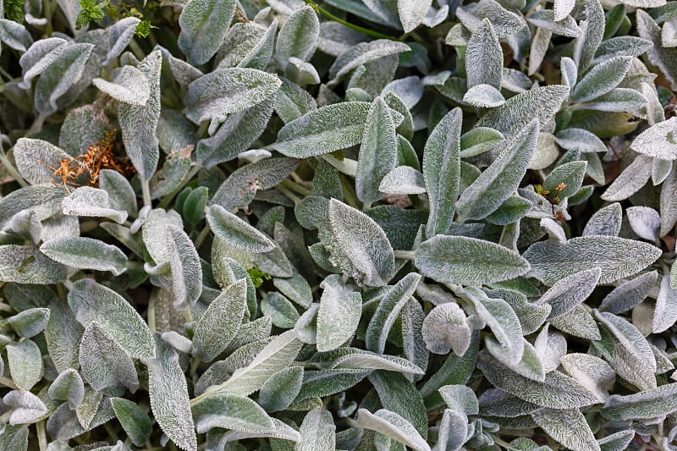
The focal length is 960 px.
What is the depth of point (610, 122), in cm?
65.6
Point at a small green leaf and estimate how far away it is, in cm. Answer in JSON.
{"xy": [468, 261], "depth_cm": 57.9}
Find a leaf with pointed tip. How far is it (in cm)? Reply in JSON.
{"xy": [585, 258], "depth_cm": 60.3}
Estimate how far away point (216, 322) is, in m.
0.58
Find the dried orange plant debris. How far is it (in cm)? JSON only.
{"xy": [90, 163], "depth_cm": 62.2}
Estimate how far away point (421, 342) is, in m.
0.59
